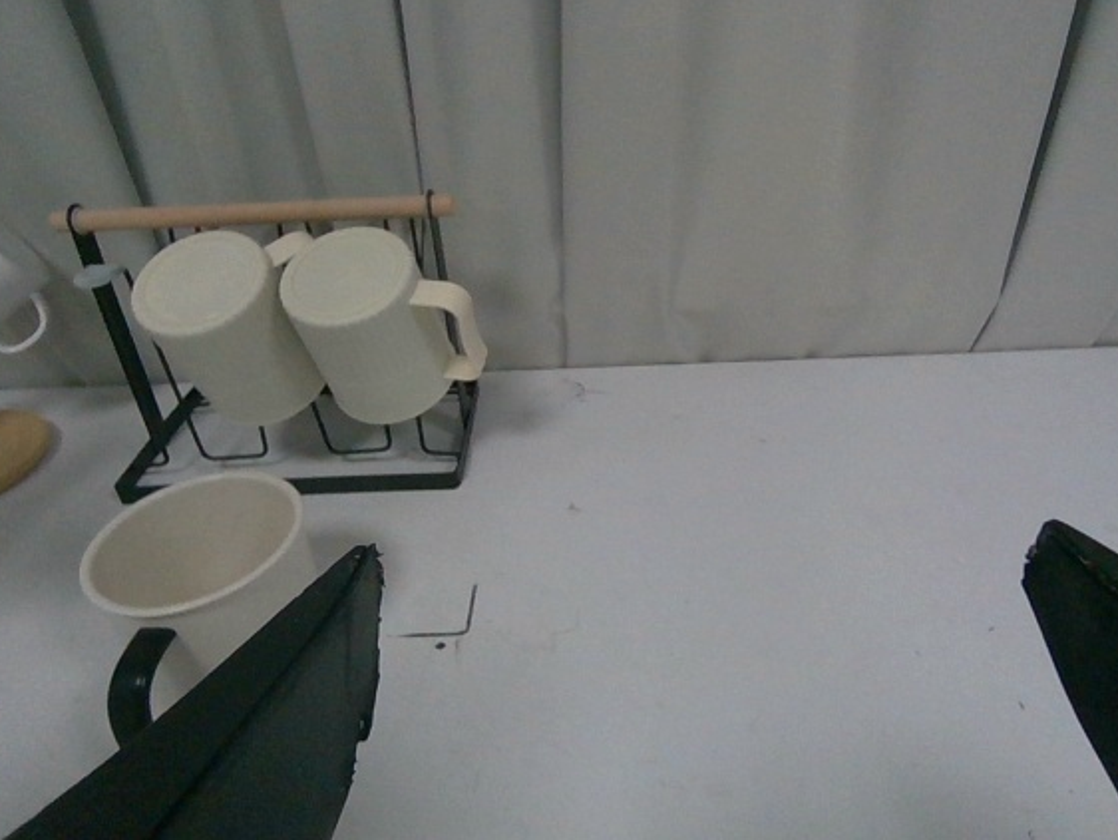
<question>130 mm: is the cup at pixel x=365, y=313 wider than that?
a. Yes b. No</question>
<answer>b</answer>
